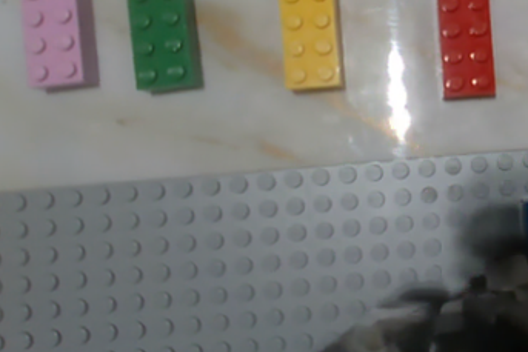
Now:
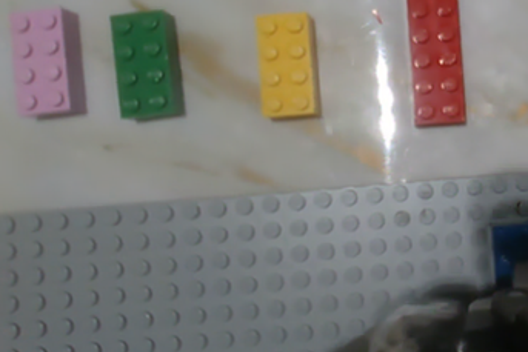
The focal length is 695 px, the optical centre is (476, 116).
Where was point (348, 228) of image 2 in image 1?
[374, 204]
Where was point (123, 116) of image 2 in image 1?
[139, 87]
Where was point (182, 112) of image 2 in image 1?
[200, 84]
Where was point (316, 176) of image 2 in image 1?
[340, 150]
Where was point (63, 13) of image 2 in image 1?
out of view
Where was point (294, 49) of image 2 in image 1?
[319, 19]
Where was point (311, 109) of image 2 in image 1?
[336, 81]
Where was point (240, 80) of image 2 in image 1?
[261, 51]
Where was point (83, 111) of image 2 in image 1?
[96, 83]
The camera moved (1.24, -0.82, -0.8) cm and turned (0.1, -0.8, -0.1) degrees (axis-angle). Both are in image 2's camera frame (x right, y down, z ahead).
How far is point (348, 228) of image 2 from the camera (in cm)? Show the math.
In image 1: (374, 204)
Lens distortion: small
Corrected for the turn = (374, 204) rotated by (-0.1, 0.8, 0.1) degrees = (384, 205)
Shift in x = 384 - 348 = 36 px
Pixels from centre = 384 - 476 = -92 px
Depth = (focal length · move right - pixels from centre · move ahead) / shift = (695 · 1.24 - (-92) · (-0.8)) / 36 = (861.8 - 73.6) / 36 = 788.2 / 36 = 21.9 cm
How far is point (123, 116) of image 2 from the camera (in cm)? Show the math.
In image 1: (139, 87)
Lens distortion: small
Corrected for the turn = (139, 87) rotated by (-0.1, 0.8, 0.1) degrees = (151, 88)
Shift in x = 151 - 123 = 28 px
Pixels from centre = 151 - 476 = -325 px
Depth = (focal length · move right - pixels from centre · move ahead) / shift = (695 · 1.24 - (-325) · (-0.8)) / 28 = (861.8 - 260) / 28 = 601.8 / 28 = 21.5 cm
